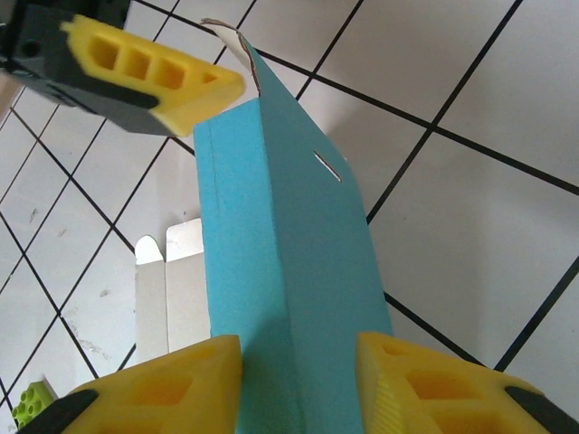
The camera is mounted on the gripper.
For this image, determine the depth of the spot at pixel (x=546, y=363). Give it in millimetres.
167 millimetres.

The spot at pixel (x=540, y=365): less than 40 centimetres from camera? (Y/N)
Y.

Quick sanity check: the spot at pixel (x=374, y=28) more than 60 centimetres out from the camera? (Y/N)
N.

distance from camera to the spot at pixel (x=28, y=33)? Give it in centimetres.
12.3 centimetres.

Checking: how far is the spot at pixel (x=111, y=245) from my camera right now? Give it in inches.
12.8 inches.

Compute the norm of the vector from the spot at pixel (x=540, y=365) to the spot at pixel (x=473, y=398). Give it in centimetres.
14.4 centimetres.

